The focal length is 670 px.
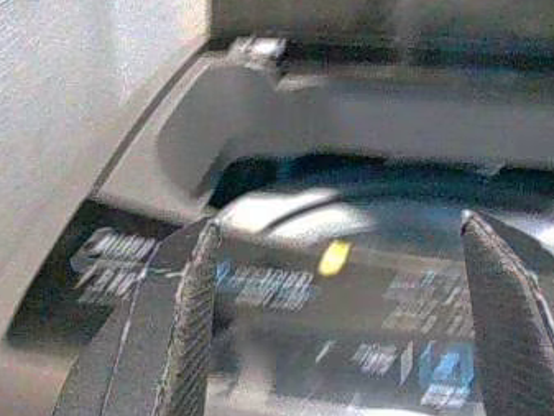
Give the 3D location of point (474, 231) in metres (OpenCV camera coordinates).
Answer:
(0.031, 0.003, 0.107)

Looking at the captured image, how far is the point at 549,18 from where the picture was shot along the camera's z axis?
1.807 feet

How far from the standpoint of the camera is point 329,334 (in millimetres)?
277

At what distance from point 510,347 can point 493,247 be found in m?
0.01

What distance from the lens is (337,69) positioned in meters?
0.56

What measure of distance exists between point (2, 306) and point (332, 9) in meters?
0.39

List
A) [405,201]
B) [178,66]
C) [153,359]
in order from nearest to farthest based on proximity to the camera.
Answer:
1. [153,359]
2. [178,66]
3. [405,201]

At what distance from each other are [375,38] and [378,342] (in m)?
0.35

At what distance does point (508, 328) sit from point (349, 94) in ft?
1.60

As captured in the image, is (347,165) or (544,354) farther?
(347,165)

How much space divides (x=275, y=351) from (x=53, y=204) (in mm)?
151

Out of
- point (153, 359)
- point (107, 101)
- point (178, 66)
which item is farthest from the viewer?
point (107, 101)

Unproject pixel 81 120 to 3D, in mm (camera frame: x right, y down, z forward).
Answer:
(-205, -91, 693)

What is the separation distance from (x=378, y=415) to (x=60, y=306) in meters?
0.14

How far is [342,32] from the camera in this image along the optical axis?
57.5 centimetres

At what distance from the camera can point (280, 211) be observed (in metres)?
0.61

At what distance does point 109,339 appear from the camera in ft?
0.27

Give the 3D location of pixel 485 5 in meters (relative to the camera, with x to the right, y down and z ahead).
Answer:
(0.174, -0.169, 0.554)

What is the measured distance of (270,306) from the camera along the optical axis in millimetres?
289

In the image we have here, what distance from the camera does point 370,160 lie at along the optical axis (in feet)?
1.99

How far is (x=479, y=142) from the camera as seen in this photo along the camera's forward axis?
1.870 ft

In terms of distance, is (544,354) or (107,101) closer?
(544,354)

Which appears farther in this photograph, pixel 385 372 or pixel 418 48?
pixel 418 48
